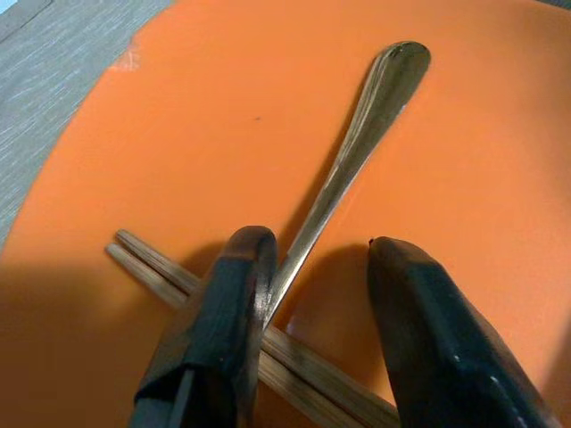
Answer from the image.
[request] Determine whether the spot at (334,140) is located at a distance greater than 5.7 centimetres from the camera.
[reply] Yes.
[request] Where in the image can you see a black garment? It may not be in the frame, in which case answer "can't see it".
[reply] can't see it
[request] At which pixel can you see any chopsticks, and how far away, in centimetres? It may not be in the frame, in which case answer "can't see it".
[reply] (153,262), 11.4 centimetres
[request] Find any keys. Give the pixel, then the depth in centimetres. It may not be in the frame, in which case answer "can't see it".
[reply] can't see it
